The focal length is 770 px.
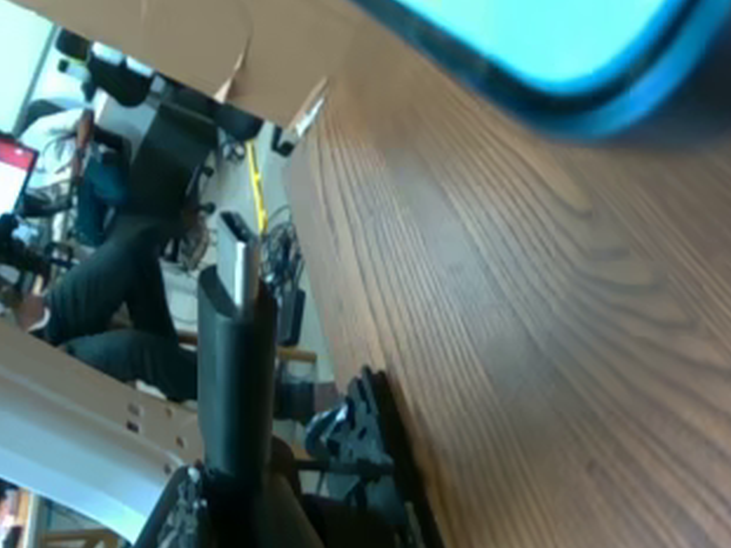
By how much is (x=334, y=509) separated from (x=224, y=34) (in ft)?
1.775

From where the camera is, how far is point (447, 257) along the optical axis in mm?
578

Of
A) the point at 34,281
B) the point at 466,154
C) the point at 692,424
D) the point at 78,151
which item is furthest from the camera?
the point at 78,151

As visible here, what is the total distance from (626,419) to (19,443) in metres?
0.292

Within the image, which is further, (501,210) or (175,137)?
(175,137)

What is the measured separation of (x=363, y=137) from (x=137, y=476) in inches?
19.09

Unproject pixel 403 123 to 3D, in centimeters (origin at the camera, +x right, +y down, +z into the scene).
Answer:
(3.2, -13.6, 69.6)

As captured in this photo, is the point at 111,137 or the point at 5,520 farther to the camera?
the point at 111,137

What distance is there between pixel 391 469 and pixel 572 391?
0.447 ft

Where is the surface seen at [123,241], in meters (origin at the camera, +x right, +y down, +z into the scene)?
(-0.633, -0.085, 1.925)

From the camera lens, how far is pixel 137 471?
0.341m

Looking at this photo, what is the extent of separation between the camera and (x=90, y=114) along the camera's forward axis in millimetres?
3304

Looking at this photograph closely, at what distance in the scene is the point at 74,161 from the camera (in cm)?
323.3

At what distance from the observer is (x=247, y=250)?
0.086 meters

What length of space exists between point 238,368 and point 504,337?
1.402ft

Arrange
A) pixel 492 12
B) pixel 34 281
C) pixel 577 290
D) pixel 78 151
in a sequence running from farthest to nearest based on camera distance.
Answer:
pixel 78 151, pixel 34 281, pixel 577 290, pixel 492 12

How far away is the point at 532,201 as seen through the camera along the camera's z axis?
1.704ft

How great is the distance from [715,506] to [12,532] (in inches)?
57.10

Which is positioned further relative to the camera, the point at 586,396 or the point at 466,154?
the point at 466,154

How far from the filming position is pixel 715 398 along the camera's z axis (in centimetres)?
37.3

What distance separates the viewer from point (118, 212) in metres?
3.283

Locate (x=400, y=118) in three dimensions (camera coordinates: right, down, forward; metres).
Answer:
(0.030, -0.142, 0.704)

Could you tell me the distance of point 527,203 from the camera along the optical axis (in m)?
0.523
